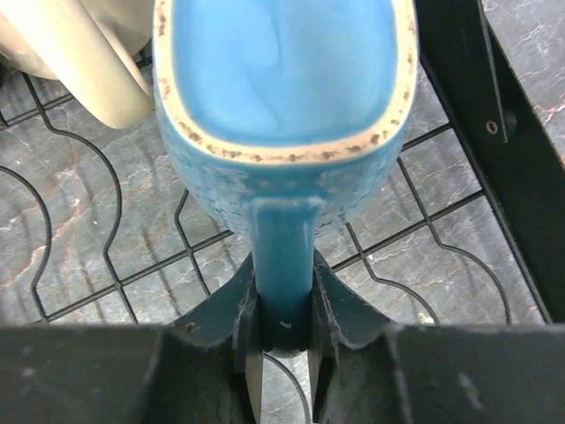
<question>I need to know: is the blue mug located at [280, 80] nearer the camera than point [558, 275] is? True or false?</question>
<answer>true</answer>
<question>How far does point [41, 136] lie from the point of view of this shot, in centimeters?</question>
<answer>Somewhere near 20.0cm.</answer>
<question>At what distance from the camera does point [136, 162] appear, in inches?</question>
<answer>Approximately 7.9in.</answer>
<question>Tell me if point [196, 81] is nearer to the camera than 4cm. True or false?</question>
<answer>false</answer>
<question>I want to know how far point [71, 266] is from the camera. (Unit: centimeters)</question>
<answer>I'd say 19.6cm.</answer>
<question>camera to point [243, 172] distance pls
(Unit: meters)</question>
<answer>Roughly 0.082m from the viewpoint.</answer>
